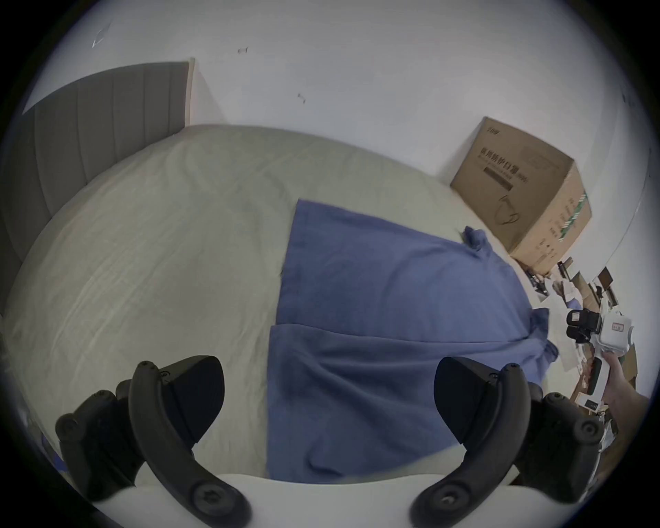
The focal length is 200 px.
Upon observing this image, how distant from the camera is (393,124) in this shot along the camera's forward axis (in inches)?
29.71

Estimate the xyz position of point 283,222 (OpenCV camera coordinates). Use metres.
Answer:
(-0.070, -0.063, 0.282)

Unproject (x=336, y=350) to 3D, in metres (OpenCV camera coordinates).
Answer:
(0.005, 0.083, 0.177)

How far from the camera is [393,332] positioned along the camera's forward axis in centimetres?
20.7

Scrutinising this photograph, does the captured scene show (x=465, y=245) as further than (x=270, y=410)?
Yes

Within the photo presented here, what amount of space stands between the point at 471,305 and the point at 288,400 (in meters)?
0.31

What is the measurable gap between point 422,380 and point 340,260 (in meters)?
0.18

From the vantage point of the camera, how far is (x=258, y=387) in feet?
0.45

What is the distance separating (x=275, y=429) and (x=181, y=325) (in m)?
0.13

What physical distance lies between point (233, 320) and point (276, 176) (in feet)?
1.06

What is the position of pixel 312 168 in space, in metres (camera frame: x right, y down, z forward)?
(-0.045, -0.249, 0.462)

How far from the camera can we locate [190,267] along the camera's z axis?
0.627 ft

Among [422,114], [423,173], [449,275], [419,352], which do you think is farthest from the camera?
[423,173]

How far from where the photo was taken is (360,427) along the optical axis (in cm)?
12.9

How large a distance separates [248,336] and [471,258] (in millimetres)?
465

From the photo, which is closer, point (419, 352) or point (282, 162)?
point (419, 352)

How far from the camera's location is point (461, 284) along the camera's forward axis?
0.31 m

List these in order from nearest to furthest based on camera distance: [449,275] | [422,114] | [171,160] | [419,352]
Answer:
1. [419,352]
2. [449,275]
3. [171,160]
4. [422,114]

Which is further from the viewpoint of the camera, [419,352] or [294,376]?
[419,352]

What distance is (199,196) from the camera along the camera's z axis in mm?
277

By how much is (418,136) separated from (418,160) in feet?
0.43

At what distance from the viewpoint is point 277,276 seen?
0.22m

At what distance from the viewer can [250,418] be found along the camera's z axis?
0.389 ft
